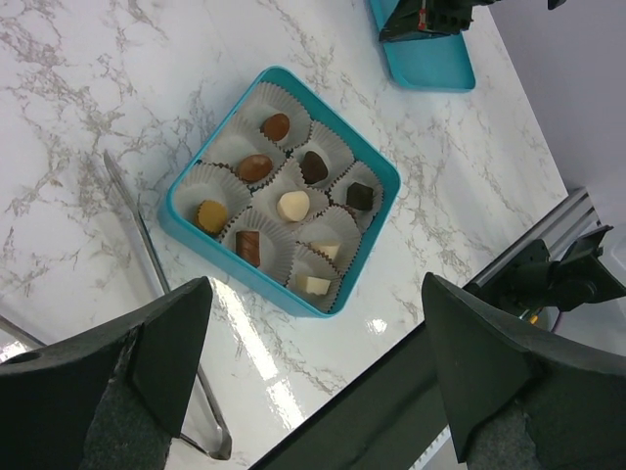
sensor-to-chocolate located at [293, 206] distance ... 389 mm
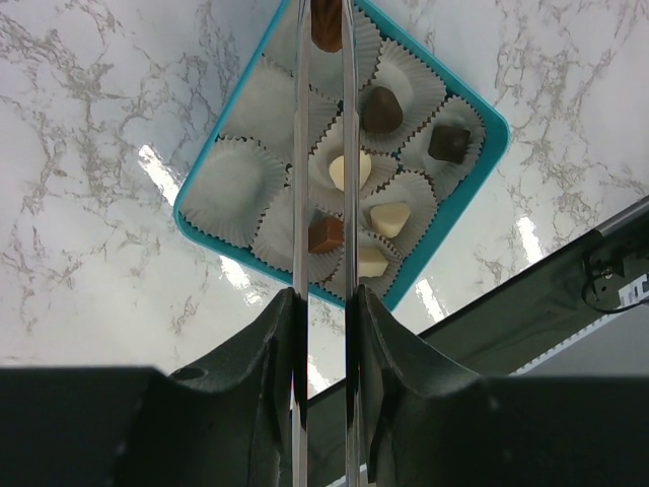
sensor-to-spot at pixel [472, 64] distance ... 320 mm
